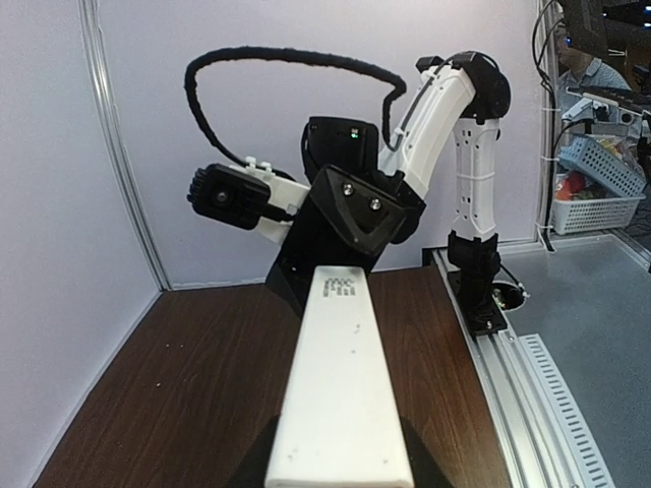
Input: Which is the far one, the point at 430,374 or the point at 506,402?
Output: The point at 430,374.
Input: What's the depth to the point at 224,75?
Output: 648mm.
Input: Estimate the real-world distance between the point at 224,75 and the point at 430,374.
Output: 706mm.
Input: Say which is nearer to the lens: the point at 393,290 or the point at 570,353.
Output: The point at 570,353.
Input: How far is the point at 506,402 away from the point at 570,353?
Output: 153mm.
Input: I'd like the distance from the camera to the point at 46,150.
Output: 501mm.
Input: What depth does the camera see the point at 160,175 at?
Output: 761mm.
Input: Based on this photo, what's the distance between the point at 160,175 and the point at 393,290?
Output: 619mm.
